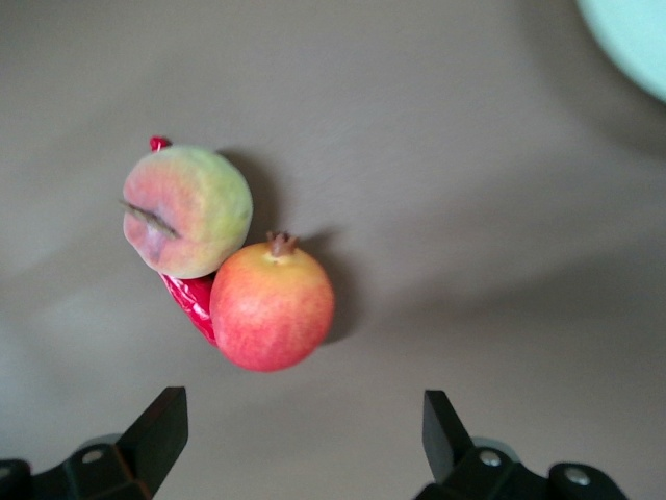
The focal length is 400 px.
- Pixel x=25, y=76 is how far from pixel x=288, y=291? Use centimetres.
- 28.3 cm
- between pixel x=234, y=238 and pixel x=151, y=410 which is further from camera
- pixel x=234, y=238
- Quick check: how far is pixel x=234, y=238 from pixel x=151, y=410? Use centimetres.
- 12.8 cm
- Which is at a greater distance from the camera, pixel x=496, y=29 or pixel x=65, y=167?
- pixel x=65, y=167
- How far apart, point to point, are pixel x=496, y=29 and pixel x=496, y=406? Use centimetres.
- 23.7 cm
- How far does the camera sit from pixel x=288, y=291? Use centimetres.
- 22.1 cm
- What distance is pixel x=496, y=406 from the camera at? Use centimetres.
- 26.9 cm
